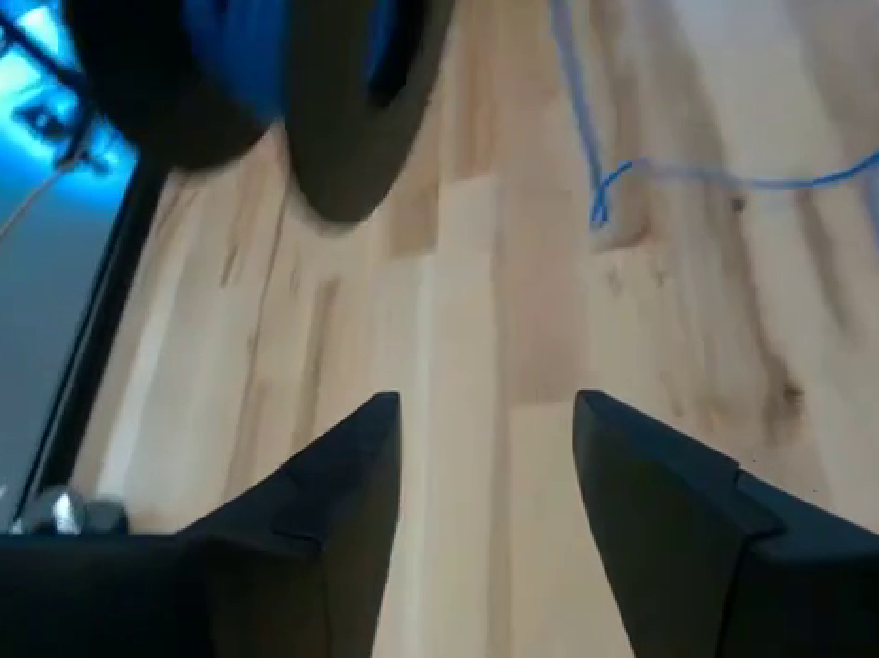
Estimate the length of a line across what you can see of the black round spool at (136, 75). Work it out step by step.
Real span ~ 1.6 cm
Opposite edges: (93, 101), (187, 45)
Span in pixels = sqrt((187 - 93)**2 + (101 - 45)**2) = 109 px
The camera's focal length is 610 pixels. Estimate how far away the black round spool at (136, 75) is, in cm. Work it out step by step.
Distance = focal length * real span / span in pixels = 610 * 1.6 / 109 = 9.0 cm
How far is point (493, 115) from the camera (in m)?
0.416
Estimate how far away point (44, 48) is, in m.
2.469
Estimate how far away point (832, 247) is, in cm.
28.1
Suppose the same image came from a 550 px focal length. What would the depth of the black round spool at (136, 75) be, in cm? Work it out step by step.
Distance = focal length * real span / span in pixels = 550 * 1.6 / 109 = 8.1 cm
